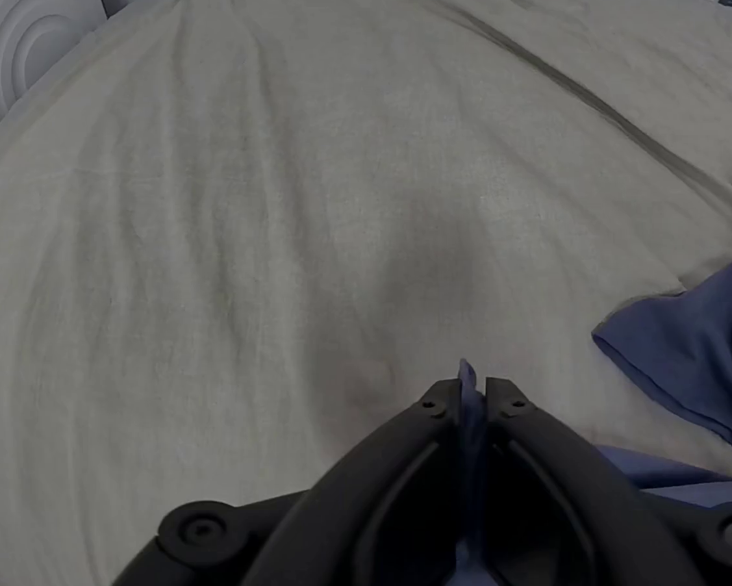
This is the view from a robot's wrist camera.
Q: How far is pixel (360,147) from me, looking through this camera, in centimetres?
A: Approx. 24.6 centimetres
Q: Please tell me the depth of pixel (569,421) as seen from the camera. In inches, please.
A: Approx. 5.9 inches
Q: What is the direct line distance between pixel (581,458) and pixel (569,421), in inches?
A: Approx. 4.0 inches
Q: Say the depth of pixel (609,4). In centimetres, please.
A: Approx. 35.7 centimetres
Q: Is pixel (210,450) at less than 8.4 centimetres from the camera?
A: No
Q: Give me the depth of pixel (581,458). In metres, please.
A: Approx. 0.065 metres
